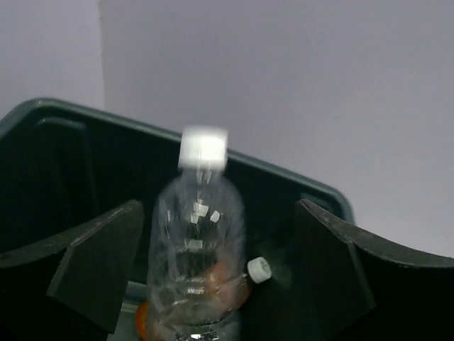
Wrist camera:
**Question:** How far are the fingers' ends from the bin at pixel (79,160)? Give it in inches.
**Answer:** ~7.7 in

